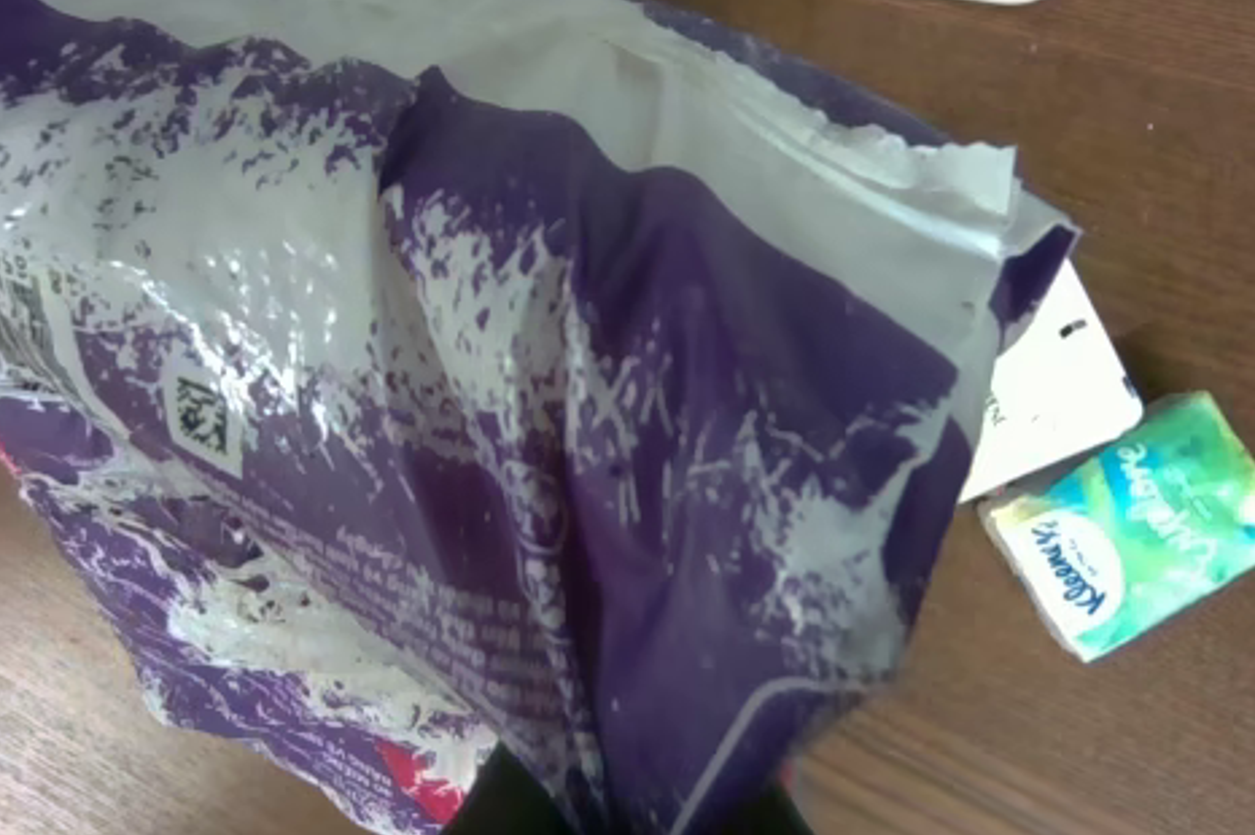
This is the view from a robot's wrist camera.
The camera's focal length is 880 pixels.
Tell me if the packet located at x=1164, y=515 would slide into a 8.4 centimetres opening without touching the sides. yes
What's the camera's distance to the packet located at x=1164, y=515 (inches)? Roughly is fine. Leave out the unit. 10
